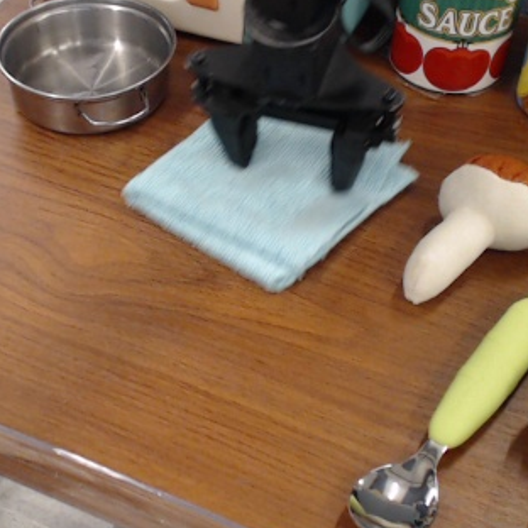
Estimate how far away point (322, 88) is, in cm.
47.1
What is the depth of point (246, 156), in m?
0.532
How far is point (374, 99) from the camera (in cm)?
46.5
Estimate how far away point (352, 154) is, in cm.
48.5
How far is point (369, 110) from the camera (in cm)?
47.6
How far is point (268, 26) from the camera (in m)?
0.432
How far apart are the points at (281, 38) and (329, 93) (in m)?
0.050
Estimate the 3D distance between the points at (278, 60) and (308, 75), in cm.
1.5
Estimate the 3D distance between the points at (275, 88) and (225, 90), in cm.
3.2
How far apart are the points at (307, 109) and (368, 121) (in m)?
0.031
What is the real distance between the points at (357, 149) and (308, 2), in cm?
8.6
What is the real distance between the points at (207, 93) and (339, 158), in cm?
7.2
